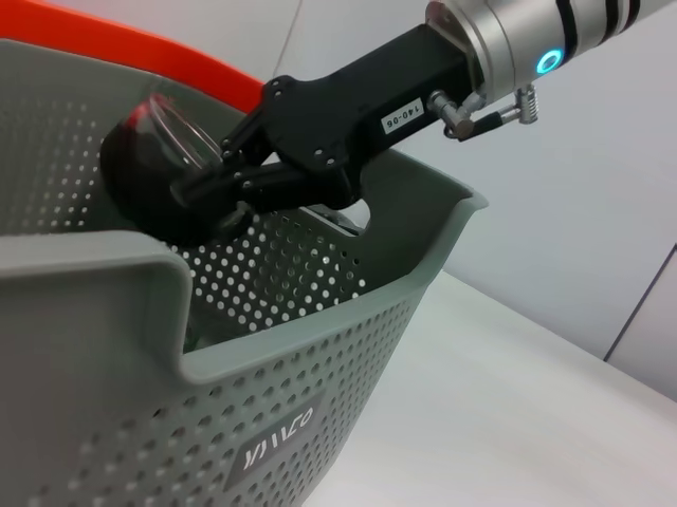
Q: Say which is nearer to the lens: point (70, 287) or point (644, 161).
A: point (70, 287)
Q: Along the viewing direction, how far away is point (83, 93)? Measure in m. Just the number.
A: 0.40
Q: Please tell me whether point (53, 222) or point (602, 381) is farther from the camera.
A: point (602, 381)
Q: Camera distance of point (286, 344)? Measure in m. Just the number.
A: 0.19
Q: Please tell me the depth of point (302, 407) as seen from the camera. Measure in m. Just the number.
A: 0.25
